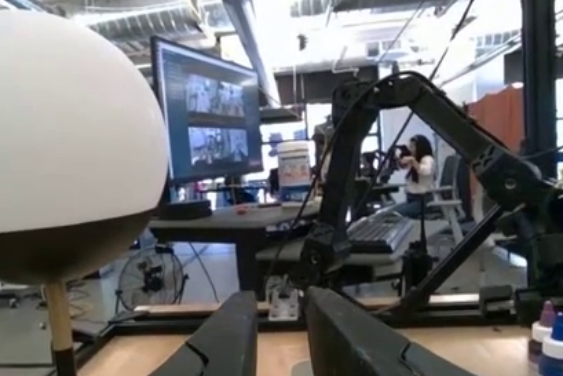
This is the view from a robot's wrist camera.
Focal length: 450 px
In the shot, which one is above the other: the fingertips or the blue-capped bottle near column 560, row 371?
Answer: the fingertips
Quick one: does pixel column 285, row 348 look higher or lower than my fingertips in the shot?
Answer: lower
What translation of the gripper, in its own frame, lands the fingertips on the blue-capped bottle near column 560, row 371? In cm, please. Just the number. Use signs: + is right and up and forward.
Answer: [28.1, -20.5, 23.2]
